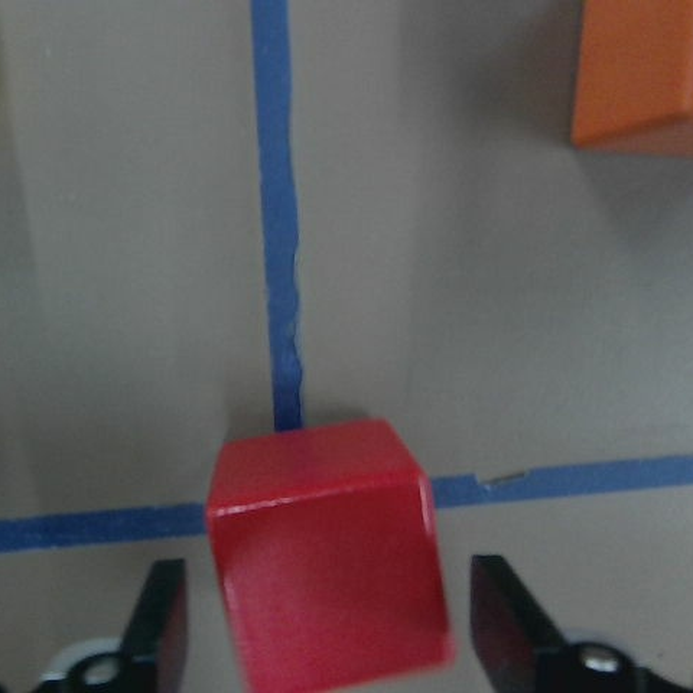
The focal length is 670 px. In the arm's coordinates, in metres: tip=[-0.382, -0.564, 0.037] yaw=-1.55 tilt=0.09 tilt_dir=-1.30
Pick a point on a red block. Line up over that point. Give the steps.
Red block: pixel (319, 513)
Where the gripper would land: (325, 589)
Error right in the image ≈ -0.004 m
Error up in the image ≈ 0.023 m
Image right, in the arm's axes = (cos(yaw), sin(yaw)) = (cos(-1.55), sin(-1.55)) = (0.021, -1.000)
Image up, in the arm's axes = (-sin(yaw), cos(yaw)) = (1.000, 0.021)
Move = error right · image right + error up · image up = -0.004 · (0.021, -1.000) + 0.023 · (1.000, 0.021) = (0.023, 0.004) m
New position = tip + move = (-0.382, -0.564) + (0.023, 0.004) = (-0.359, -0.560) m
Length of the move = √(0.023² + 0.004²) = 0.023 m
Lined up before moving (within 0.02 m)? 0.023 ≥ 0.02, so no
